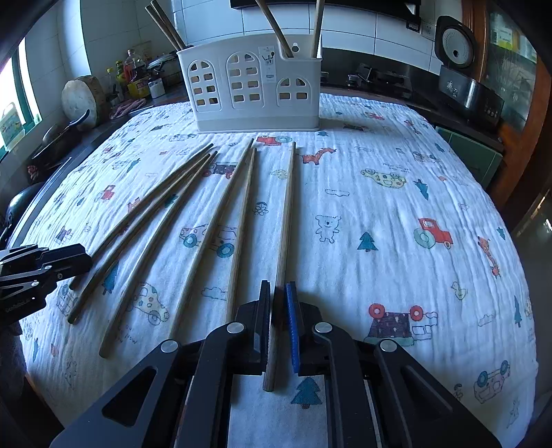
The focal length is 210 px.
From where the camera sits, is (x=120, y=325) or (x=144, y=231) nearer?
(x=120, y=325)

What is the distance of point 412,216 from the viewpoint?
0.533 feet

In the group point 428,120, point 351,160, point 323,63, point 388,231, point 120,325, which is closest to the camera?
point 120,325

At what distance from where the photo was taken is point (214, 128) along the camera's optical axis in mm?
285

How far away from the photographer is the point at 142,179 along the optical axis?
0.745 feet

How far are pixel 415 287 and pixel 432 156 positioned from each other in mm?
234

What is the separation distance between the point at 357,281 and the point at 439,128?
0.704 m

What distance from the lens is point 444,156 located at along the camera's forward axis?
0.783 ft

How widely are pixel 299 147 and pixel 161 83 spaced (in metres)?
0.856

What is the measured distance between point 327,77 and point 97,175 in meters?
0.730

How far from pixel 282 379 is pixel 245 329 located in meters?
0.049

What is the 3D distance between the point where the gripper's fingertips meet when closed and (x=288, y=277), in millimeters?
13

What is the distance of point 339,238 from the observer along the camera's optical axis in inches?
6.03

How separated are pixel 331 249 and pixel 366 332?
0.064m

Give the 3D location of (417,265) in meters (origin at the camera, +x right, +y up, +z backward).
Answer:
(0.107, -0.023, -0.133)

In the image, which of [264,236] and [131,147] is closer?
[264,236]

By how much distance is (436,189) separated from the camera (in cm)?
18.5

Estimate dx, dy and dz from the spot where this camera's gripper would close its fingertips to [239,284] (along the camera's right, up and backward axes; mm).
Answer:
(-24, 4, -6)

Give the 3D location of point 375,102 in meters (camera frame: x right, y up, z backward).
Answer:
(0.230, 0.303, -0.377)

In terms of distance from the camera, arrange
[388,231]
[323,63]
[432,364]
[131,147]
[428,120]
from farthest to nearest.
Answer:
1. [323,63]
2. [428,120]
3. [131,147]
4. [388,231]
5. [432,364]

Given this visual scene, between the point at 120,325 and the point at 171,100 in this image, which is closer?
the point at 120,325

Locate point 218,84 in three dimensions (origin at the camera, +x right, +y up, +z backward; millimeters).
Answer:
(-76, 201, -226)

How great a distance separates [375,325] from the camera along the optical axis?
11.1cm

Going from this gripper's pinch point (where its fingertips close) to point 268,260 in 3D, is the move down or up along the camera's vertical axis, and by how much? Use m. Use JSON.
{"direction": "up", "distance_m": 0.019}

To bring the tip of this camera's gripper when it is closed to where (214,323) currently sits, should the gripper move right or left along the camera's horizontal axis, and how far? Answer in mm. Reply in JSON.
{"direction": "left", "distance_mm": 38}

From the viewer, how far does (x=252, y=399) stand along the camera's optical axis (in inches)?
3.54

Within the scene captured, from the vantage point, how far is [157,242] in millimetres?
159
